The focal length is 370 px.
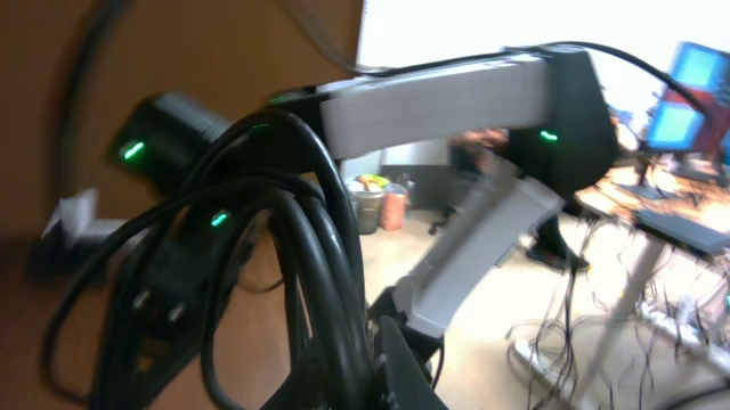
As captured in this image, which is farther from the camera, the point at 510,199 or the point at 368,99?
the point at 510,199

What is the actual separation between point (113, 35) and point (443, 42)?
2134 mm

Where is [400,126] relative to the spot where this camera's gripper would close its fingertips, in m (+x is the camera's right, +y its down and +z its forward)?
(0.028, -0.096, 0.196)

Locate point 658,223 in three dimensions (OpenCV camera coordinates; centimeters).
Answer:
(84.8, 5.2, 106.1)

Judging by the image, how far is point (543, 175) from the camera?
0.323 meters

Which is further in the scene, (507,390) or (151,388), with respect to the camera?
(507,390)

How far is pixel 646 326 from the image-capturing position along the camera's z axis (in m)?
1.427

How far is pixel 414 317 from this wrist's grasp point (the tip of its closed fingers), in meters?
0.305

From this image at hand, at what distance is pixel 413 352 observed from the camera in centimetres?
39.7

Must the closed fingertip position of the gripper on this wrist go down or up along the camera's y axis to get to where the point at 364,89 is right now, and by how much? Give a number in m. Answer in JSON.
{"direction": "up", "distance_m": 0.121}

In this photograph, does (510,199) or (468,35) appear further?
(468,35)

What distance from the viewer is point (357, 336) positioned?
70 mm

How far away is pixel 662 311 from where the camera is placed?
1.344 meters

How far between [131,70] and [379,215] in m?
2.044

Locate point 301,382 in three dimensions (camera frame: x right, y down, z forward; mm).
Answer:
(-11, 29, 62)

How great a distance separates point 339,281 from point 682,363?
1.834 meters

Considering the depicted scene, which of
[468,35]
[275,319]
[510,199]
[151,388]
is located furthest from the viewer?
[468,35]

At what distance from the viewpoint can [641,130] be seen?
1.171 m

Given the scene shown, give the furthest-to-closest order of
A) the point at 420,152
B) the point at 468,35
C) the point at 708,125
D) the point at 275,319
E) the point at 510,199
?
the point at 420,152 → the point at 468,35 → the point at 708,125 → the point at 275,319 → the point at 510,199

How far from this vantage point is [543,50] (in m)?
0.295

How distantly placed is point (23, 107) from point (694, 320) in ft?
6.512

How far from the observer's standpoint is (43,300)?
0.582m

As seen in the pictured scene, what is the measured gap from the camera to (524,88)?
0.290m

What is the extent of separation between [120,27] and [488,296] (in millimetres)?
2067

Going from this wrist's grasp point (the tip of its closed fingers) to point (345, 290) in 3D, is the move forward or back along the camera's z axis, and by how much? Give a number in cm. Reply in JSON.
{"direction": "back", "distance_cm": 2.1}

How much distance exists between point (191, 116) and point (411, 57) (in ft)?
7.654

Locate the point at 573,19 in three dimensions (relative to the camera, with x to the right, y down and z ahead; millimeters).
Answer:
(1434, -1287, 2535)
